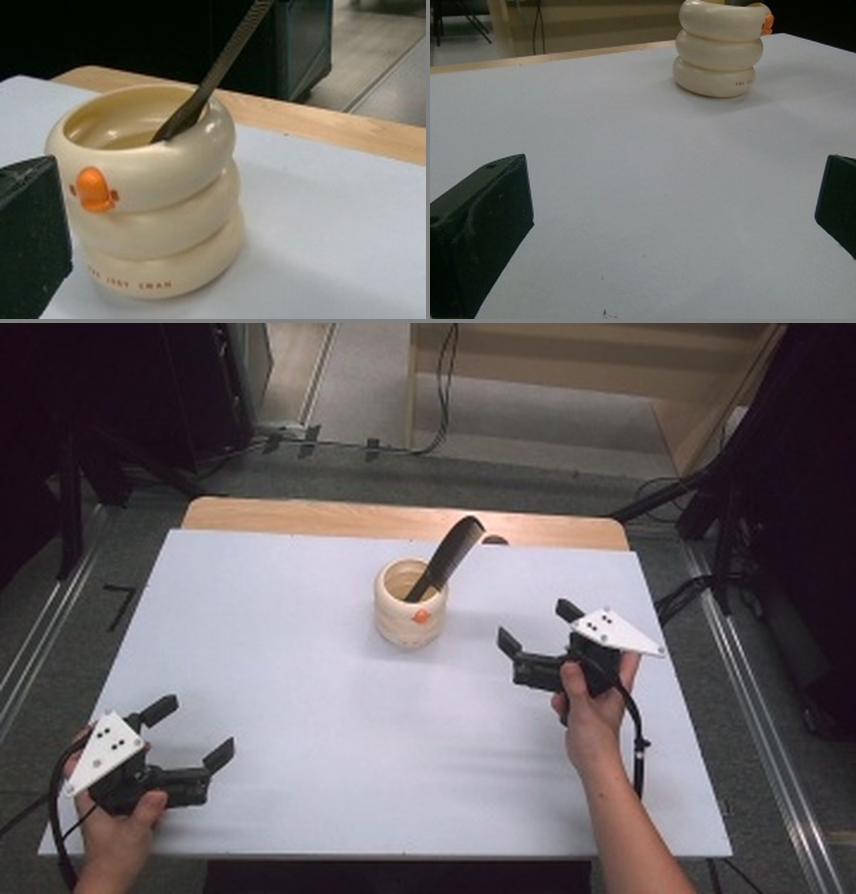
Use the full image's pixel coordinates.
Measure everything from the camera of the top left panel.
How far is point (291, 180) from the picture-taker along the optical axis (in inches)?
13.87

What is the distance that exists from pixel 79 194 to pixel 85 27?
4.369 feet

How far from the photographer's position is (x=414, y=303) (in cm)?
23.5

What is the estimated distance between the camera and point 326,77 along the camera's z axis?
90.67 inches

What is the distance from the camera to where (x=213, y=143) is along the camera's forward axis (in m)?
0.229

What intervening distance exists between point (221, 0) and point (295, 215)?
1254 millimetres

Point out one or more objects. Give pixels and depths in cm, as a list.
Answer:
- cup (151, 211): 22.7 cm

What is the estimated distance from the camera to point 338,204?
318 millimetres

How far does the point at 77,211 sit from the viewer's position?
0.789 ft

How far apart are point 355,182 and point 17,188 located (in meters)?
0.297

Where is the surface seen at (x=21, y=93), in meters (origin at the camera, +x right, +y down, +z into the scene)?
(-0.228, -0.078, 0.565)

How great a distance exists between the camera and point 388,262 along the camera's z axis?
0.265 meters

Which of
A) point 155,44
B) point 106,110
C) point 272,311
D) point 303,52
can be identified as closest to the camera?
point 272,311

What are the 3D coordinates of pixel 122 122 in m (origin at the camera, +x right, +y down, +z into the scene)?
(-0.055, -0.023, 0.286)

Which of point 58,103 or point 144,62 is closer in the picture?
point 58,103

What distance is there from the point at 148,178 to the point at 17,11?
1.266 metres

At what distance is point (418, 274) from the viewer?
0.253 meters

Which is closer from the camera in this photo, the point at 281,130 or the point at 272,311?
the point at 272,311
